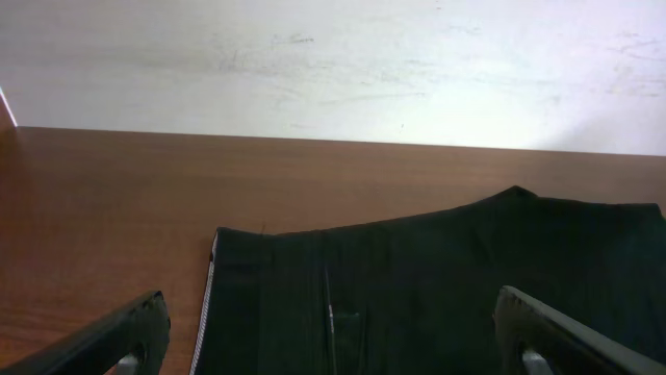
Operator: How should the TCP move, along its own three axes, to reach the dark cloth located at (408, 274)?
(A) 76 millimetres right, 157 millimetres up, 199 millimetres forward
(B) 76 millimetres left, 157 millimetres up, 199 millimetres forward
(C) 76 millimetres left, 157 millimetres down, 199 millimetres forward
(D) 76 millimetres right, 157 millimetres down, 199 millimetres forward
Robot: D
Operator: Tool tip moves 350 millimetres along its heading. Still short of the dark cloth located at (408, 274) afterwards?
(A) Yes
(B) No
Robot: B
